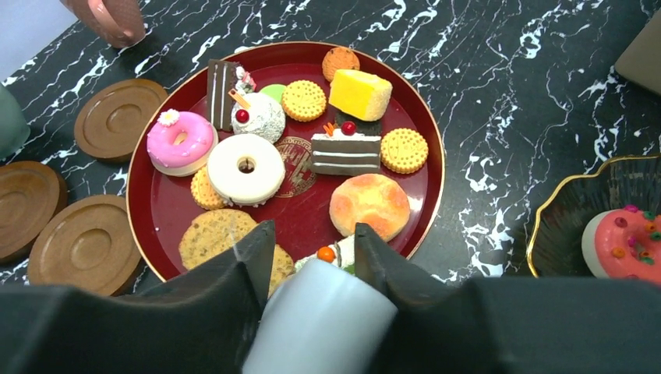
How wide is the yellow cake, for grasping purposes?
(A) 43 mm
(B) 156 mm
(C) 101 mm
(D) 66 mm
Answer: (A)
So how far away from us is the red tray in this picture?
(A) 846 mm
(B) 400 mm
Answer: (B)
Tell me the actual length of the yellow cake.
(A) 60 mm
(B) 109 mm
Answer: (A)
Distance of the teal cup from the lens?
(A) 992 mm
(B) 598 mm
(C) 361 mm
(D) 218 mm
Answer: (C)
